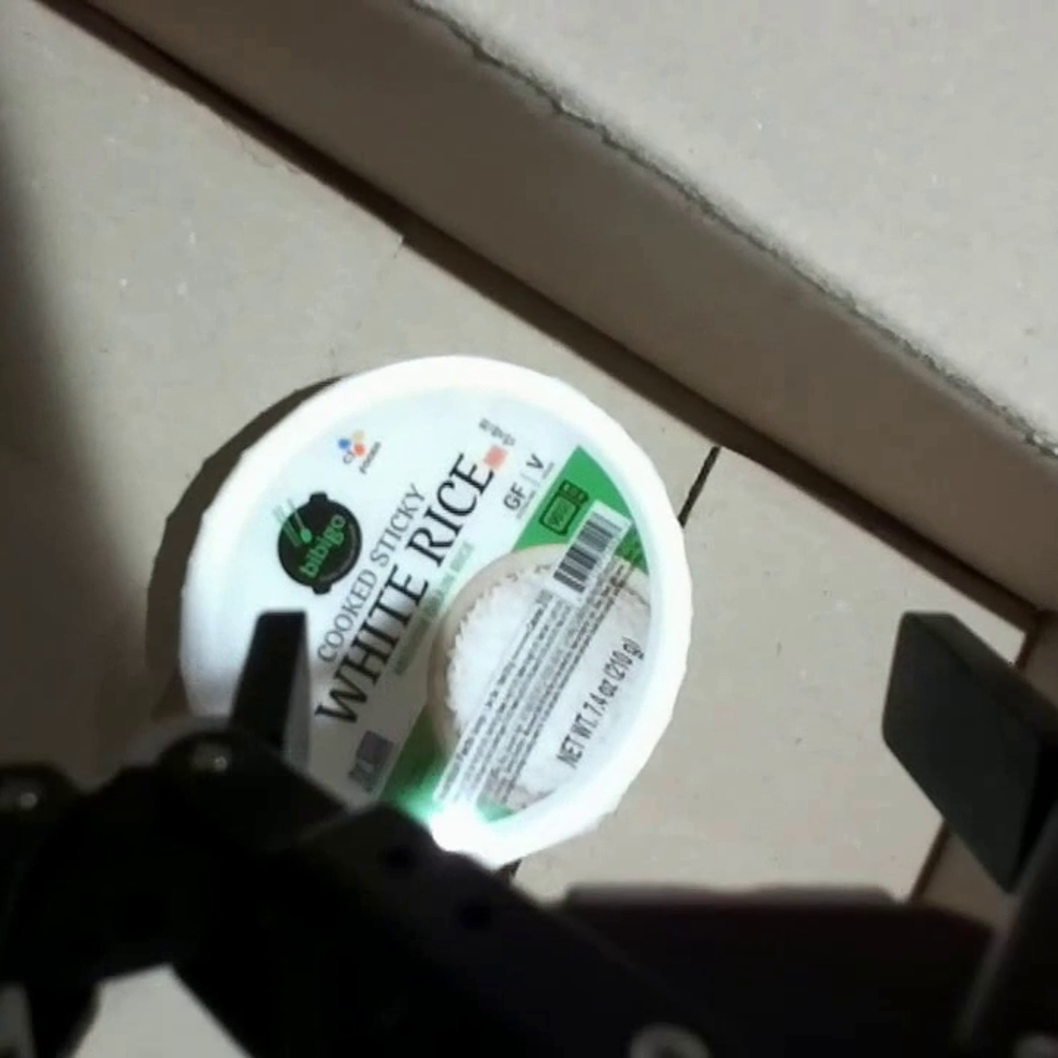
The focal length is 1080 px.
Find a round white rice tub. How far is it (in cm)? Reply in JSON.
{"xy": [459, 589], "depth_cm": 28.6}
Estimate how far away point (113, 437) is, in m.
0.280
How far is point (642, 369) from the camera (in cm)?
32.5
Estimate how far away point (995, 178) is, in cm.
25.7
